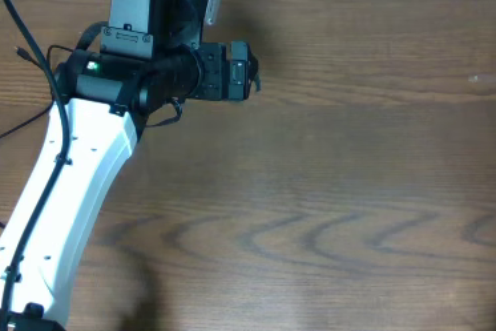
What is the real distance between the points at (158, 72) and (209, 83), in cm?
12.4
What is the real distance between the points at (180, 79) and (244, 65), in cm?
7.9
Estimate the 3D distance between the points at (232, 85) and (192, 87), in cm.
4.7
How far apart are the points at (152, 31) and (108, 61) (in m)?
0.070
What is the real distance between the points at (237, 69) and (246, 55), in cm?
1.9
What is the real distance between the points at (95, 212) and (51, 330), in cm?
11.5
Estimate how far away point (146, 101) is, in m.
0.531
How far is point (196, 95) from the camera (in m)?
0.686
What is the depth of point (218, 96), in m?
0.674
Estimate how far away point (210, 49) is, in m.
0.667
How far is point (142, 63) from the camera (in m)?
0.530
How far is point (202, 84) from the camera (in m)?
0.680
